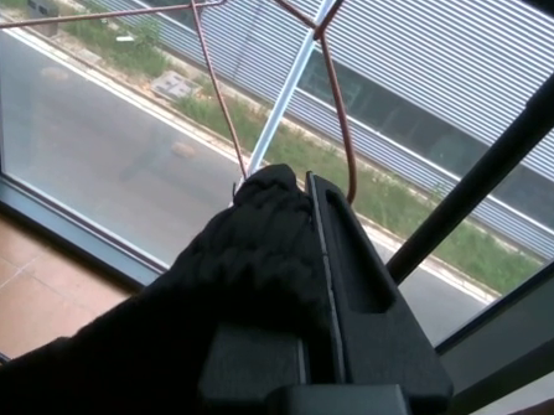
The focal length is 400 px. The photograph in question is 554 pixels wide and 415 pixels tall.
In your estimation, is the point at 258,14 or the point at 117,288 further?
the point at 117,288

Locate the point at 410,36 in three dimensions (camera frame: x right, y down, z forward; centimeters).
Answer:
(21.5, -27.5, 64.7)

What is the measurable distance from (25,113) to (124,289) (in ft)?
1.730

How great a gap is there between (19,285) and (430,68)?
3.454 ft

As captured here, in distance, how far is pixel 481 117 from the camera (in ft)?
2.212

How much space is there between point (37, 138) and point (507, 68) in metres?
1.081

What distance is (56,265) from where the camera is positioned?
1062 millimetres

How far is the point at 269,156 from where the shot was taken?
846 mm

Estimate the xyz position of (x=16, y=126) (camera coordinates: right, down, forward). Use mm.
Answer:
(-694, -214, 1040)

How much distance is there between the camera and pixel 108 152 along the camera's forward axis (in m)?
0.997

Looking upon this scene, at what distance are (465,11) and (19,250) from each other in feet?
3.759

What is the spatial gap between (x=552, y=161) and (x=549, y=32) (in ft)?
0.674

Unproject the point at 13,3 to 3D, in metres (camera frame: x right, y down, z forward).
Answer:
(-0.577, -0.447, 0.849)

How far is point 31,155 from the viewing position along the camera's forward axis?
3.553ft

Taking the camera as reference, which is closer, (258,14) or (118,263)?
(258,14)

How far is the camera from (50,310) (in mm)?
978

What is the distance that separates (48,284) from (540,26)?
3.827 feet

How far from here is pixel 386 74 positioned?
0.690 meters

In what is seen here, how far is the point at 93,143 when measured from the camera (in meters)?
0.994

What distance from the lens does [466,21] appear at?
611 millimetres

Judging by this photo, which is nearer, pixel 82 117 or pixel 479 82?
pixel 479 82
